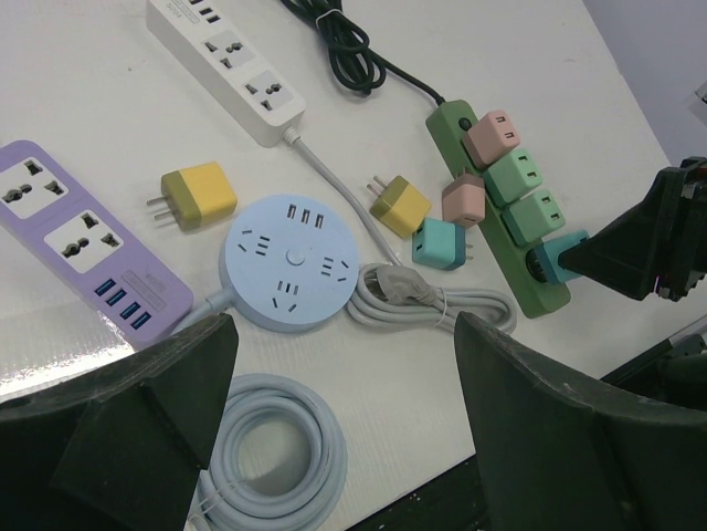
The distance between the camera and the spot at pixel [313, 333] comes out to 13.9 inches.
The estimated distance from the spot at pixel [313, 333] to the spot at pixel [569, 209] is 14.6 inches.
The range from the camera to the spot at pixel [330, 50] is 17.1 inches.
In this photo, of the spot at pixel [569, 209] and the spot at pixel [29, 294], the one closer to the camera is the spot at pixel [29, 294].
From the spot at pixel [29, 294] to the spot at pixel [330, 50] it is 13.4 inches.
